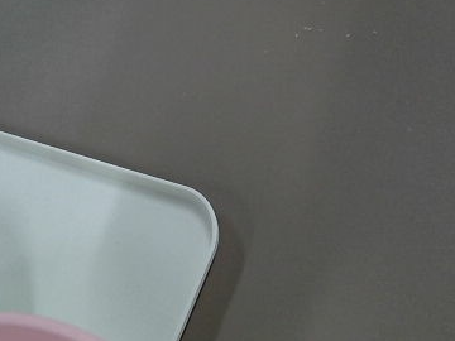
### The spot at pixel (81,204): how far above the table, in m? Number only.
0.000

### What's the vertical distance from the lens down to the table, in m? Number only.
0.332

